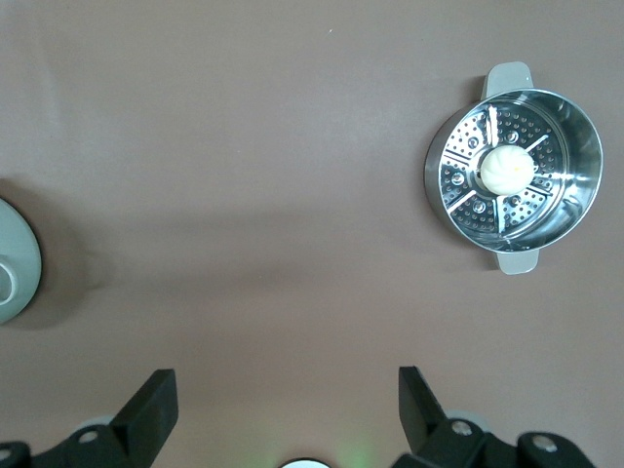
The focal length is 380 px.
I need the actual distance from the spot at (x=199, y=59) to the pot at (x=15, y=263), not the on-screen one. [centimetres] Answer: approximately 42.3 centimetres
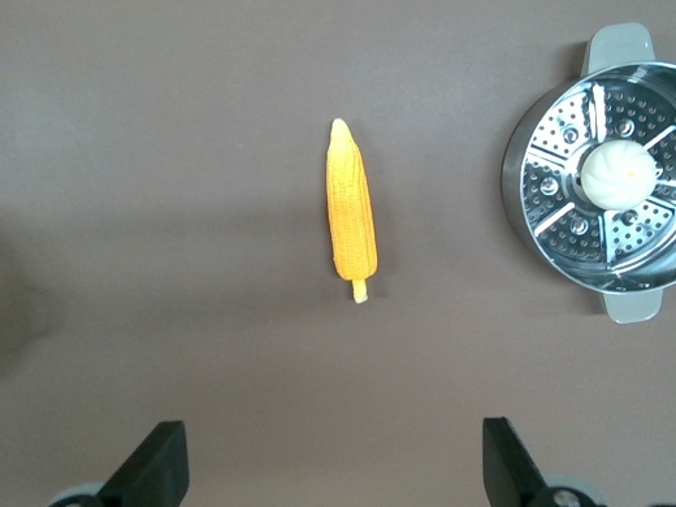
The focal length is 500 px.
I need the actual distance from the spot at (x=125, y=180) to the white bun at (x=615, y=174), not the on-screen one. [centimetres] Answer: approximately 55.3 centimetres
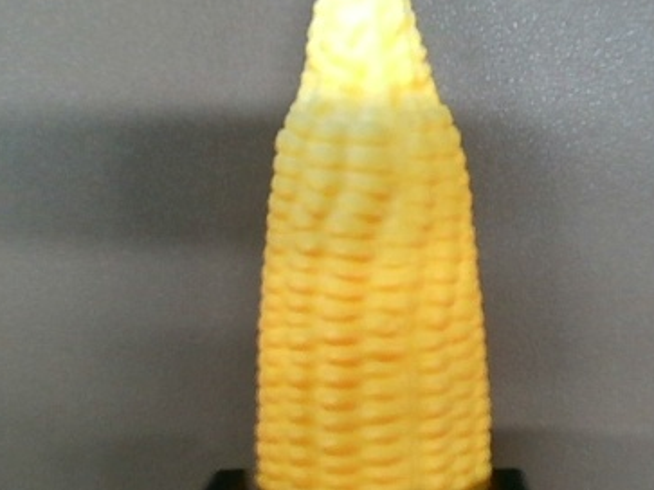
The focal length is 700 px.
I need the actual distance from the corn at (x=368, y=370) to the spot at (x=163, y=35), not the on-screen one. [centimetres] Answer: approximately 8.5 centimetres
